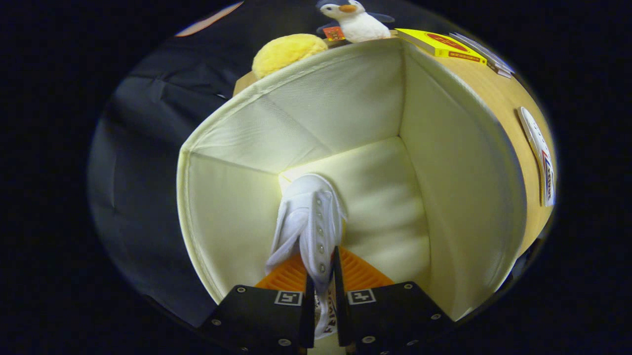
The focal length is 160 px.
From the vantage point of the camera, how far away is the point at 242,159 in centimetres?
14.8

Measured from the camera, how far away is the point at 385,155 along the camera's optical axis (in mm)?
191

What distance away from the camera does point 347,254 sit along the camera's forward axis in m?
0.119

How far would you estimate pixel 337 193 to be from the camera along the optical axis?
0.206 metres

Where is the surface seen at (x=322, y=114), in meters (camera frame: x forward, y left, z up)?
(0.112, -0.001, 0.061)

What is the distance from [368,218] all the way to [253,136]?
0.168 meters

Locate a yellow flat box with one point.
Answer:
(439, 44)

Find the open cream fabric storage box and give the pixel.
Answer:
(464, 162)

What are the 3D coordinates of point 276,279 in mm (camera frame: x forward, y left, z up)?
(85, 29, -71)

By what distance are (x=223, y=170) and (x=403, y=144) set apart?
0.694ft

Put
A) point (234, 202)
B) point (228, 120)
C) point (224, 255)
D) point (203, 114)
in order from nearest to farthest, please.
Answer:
point (228, 120) → point (224, 255) → point (234, 202) → point (203, 114)

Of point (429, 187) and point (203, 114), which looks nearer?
point (429, 187)

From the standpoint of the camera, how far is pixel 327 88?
0.084 metres

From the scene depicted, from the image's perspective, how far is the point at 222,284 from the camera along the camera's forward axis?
93 mm

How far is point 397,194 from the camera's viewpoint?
0.187 metres

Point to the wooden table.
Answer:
(498, 93)

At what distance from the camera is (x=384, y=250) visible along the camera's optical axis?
18.9cm

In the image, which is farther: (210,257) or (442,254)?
(442,254)

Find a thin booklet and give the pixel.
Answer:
(486, 54)

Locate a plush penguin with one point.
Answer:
(353,19)

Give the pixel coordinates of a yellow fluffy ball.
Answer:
[286,52]

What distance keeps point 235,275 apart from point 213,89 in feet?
2.733
